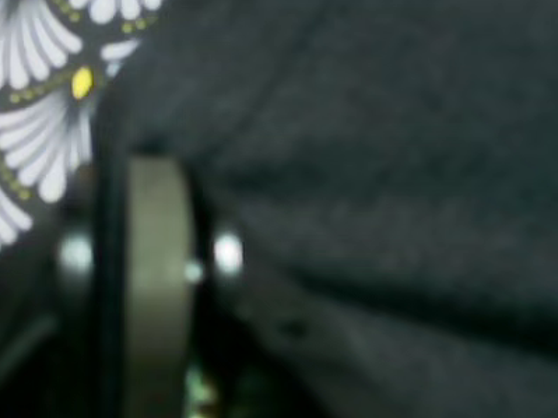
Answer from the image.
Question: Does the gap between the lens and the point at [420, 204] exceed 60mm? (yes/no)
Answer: Yes.

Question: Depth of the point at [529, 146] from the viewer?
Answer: ~156mm.

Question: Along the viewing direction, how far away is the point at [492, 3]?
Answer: ~161mm.

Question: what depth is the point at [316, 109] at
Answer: ~153mm.

